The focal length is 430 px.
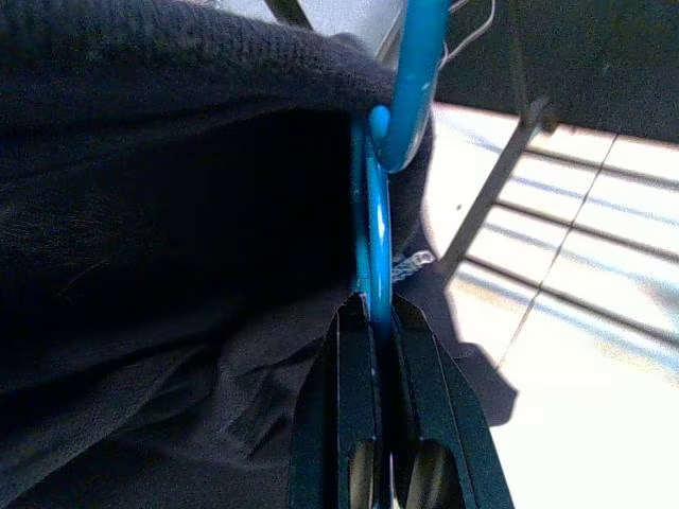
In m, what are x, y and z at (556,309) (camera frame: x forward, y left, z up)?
(0.728, -0.374, -0.105)

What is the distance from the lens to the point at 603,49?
87.1cm

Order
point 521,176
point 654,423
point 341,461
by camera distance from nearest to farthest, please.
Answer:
point 341,461, point 654,423, point 521,176

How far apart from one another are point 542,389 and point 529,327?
103 mm

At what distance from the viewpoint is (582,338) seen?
0.696 m

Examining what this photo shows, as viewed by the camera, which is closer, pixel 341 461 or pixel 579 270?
pixel 341 461

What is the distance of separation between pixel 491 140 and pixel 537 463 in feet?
1.977

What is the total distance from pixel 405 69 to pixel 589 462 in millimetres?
761

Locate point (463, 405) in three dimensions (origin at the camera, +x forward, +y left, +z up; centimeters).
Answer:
(7.1, -2.1, -2.6)

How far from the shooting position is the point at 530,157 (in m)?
0.844

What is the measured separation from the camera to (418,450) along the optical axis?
0.066m

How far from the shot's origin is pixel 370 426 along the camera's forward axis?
68 millimetres

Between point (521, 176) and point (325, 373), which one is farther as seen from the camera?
point (521, 176)

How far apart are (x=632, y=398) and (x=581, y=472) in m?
0.135

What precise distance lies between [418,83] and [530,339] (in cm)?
75.7

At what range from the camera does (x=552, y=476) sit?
0.645m

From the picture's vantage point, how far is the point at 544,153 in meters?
0.836

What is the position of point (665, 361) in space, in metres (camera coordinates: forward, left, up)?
(0.641, -0.494, -0.171)

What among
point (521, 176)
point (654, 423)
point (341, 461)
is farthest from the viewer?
point (521, 176)

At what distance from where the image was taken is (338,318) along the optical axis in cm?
8.7

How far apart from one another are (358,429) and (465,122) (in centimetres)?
95.6

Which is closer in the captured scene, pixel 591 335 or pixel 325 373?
pixel 325 373

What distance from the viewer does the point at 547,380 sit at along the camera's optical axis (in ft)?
2.279
